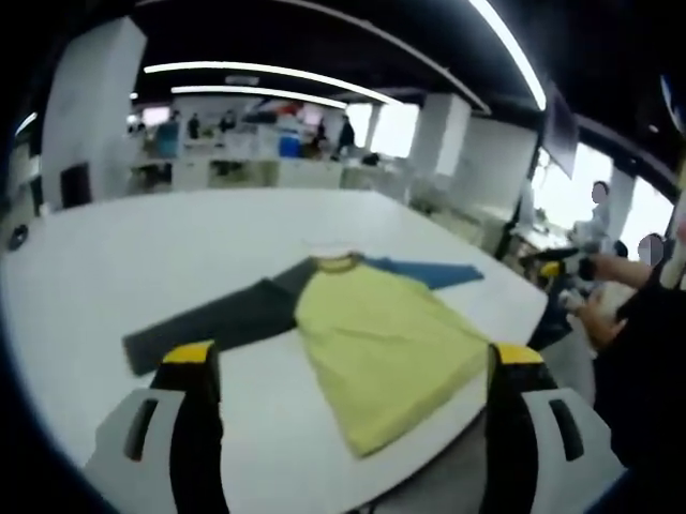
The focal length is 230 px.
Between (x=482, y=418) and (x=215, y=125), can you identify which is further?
(x=215, y=125)

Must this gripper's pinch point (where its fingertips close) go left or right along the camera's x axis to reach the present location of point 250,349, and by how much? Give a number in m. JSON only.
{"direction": "left", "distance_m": 0.154}

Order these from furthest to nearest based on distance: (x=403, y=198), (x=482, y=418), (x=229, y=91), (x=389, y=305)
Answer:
(x=229, y=91) → (x=403, y=198) → (x=389, y=305) → (x=482, y=418)

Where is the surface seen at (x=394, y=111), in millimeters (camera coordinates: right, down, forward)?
(1099, -3482, 4917)

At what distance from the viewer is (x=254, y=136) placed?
2.088 metres

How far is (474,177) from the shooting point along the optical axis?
14.527 feet

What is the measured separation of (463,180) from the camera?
4649 mm

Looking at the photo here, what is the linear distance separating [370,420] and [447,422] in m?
0.121

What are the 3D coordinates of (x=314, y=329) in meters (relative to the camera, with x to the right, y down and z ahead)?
(-0.062, 0.133, 0.363)

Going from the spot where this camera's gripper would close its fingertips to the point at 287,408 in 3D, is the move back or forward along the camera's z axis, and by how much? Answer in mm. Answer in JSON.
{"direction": "forward", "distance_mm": 112}

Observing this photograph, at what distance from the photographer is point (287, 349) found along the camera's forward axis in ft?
1.064

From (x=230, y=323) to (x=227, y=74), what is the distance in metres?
6.488

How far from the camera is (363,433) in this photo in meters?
0.219

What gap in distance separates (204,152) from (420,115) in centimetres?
439.0

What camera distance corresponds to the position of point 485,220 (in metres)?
2.249

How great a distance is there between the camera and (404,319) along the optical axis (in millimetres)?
437

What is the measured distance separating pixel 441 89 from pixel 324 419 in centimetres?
512.5

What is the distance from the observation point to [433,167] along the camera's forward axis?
4.054 metres

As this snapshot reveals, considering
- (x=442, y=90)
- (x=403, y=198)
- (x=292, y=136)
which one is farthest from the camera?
(x=442, y=90)

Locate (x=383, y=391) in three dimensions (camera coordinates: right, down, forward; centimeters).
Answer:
(4.6, 20.5, 28.3)

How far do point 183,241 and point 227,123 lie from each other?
19.538ft

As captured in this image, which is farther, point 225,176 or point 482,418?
point 225,176

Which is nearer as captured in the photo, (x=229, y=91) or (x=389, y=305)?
(x=389, y=305)

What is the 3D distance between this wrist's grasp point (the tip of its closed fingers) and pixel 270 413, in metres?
0.212

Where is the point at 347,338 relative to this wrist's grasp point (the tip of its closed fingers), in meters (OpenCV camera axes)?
(-0.003, 0.100, 0.241)

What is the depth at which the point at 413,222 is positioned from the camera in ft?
3.434

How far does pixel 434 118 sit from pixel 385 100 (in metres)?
1.757
